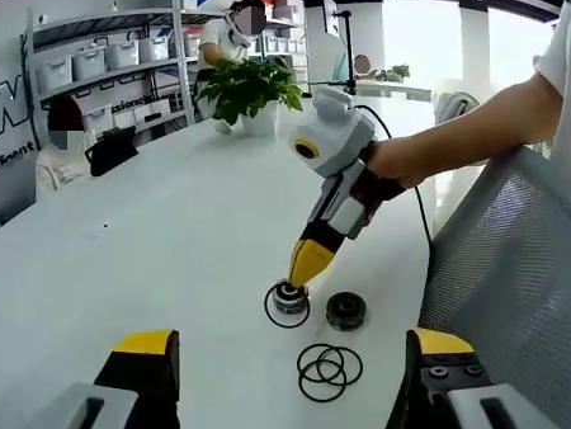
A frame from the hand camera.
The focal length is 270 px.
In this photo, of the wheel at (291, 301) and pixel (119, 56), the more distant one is pixel (119, 56).
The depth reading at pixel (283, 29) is 4141 millimeters.
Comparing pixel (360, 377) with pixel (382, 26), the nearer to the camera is pixel (360, 377).
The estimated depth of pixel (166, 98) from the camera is 2591 millimeters.
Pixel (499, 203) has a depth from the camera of 241 millimeters.
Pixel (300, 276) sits 244 millimeters from the camera.
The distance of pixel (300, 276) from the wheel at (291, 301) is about 51 millimeters.
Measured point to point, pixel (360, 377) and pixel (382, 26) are 6196 millimeters apart.
